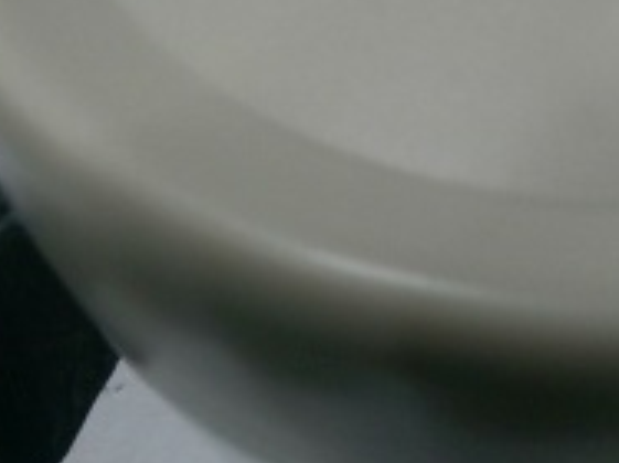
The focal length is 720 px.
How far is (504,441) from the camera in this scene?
0.064 m

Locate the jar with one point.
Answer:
(534, 120)

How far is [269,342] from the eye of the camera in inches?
2.61

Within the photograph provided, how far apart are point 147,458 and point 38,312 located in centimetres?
11.7

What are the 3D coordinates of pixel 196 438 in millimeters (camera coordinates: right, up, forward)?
(-27, -51, 191)

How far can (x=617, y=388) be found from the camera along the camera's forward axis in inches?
2.33

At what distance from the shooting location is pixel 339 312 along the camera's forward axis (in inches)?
2.45

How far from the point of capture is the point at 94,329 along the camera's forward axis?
0.089 metres

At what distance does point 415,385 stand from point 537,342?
0.011m

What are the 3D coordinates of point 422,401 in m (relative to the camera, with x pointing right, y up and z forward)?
(0.010, -0.015, 0.063)

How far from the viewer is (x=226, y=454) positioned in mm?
187

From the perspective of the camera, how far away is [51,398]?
3.37 inches

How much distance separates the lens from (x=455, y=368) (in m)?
0.061

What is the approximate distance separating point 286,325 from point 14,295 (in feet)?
0.104
